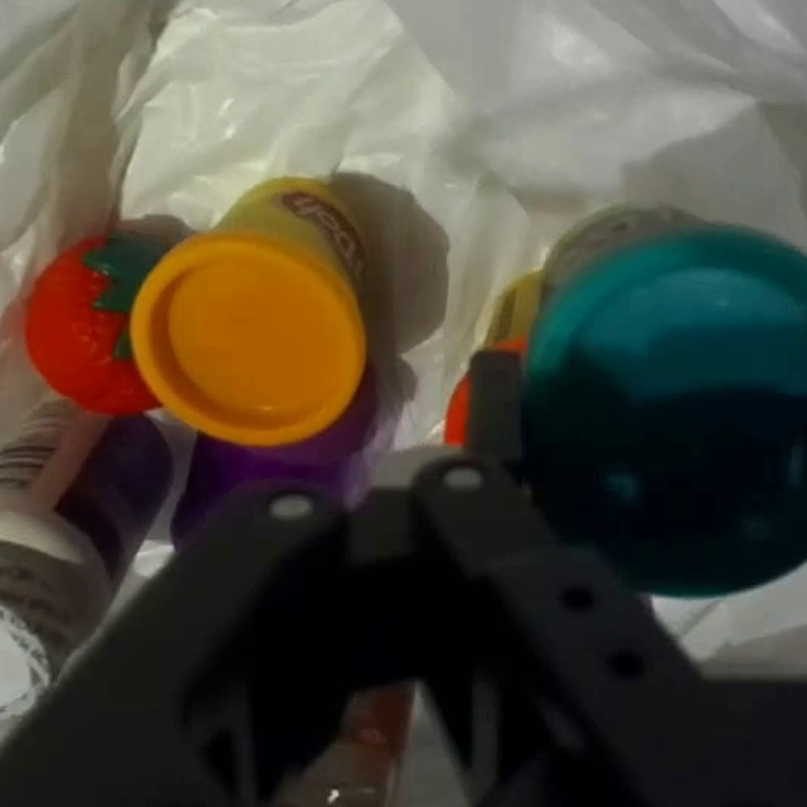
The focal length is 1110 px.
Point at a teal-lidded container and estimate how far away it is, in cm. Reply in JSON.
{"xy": [702, 382], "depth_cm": 15.0}
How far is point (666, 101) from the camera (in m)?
0.230
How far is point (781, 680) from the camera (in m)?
0.096
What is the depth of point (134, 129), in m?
0.278
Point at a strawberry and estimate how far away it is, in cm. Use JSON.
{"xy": [84, 335], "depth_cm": 26.4}
